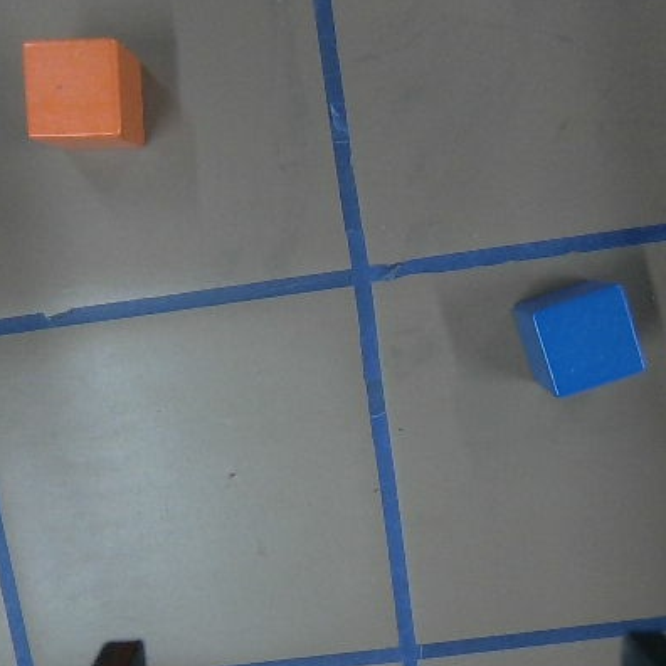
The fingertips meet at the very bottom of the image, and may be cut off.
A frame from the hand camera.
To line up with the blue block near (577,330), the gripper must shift right.
